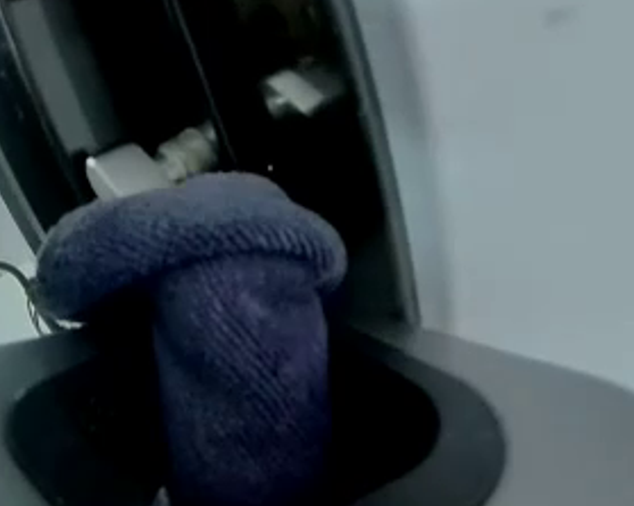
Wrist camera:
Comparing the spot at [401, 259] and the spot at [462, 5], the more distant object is the spot at [401, 259].
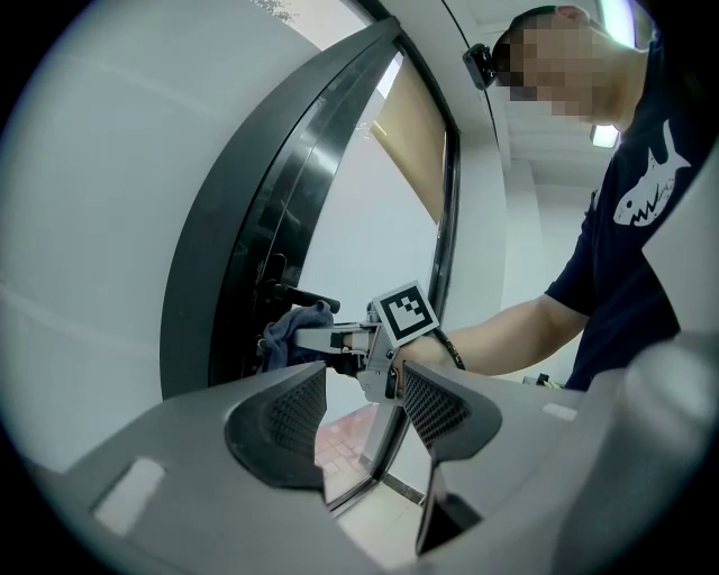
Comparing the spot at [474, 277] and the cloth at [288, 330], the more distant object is the spot at [474, 277].
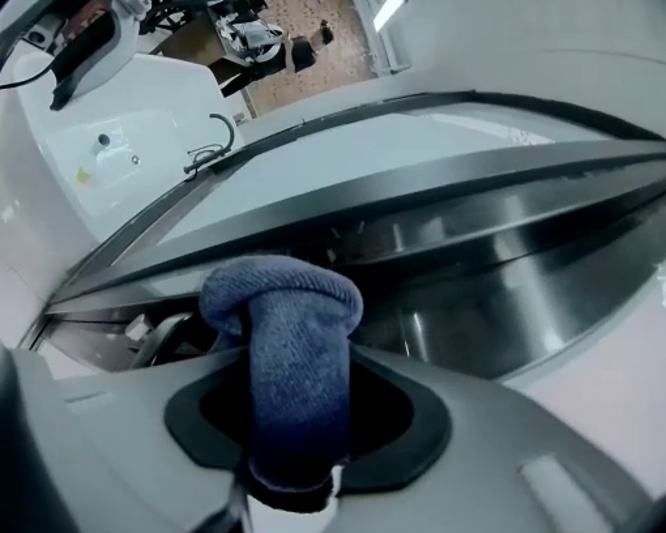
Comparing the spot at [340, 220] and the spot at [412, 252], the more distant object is the spot at [340, 220].
